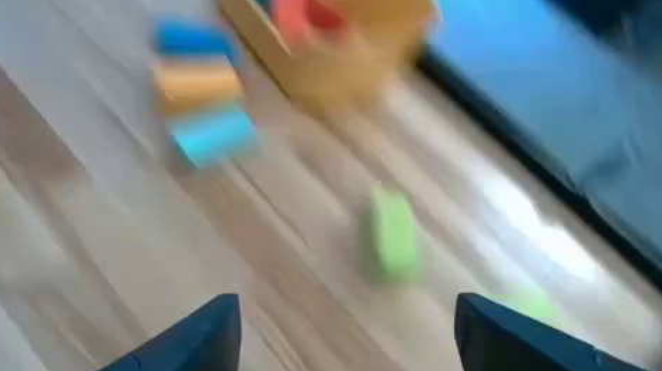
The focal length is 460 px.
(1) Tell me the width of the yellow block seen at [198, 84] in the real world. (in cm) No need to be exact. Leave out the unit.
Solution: 4
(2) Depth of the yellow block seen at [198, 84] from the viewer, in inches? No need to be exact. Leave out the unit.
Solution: 14
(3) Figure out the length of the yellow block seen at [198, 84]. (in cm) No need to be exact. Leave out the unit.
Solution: 6
